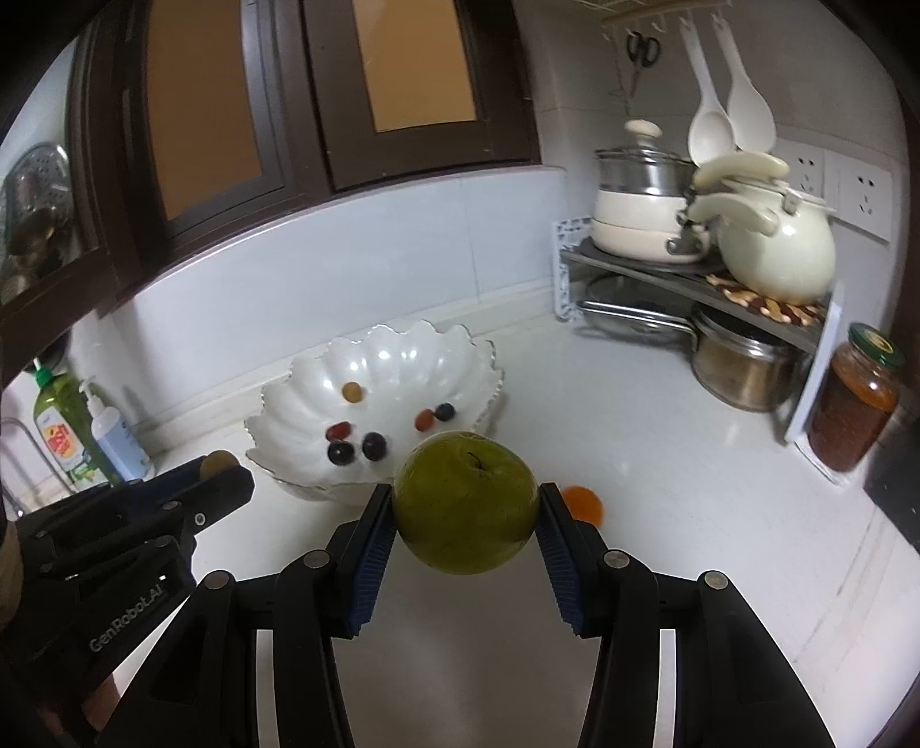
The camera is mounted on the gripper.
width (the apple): 4.5cm
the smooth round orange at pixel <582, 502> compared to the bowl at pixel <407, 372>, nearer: the smooth round orange
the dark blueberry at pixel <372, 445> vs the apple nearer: the apple
